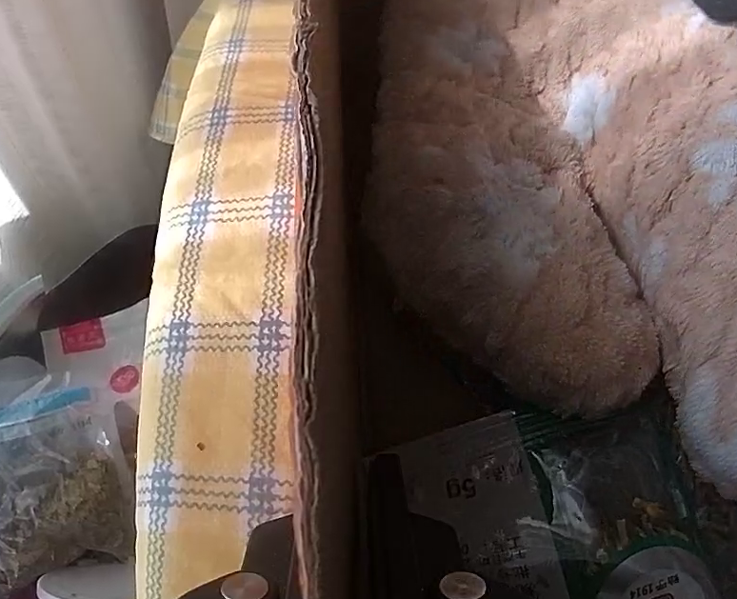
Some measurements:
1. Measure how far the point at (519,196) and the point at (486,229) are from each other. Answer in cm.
1.4 cm
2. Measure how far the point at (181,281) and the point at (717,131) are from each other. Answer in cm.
17.1 cm
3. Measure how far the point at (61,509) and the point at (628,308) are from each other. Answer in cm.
37.7 cm
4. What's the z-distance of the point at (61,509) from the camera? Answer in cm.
34.8 cm
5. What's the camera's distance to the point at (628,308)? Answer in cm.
13.2 cm
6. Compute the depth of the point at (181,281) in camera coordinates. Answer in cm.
19.2 cm
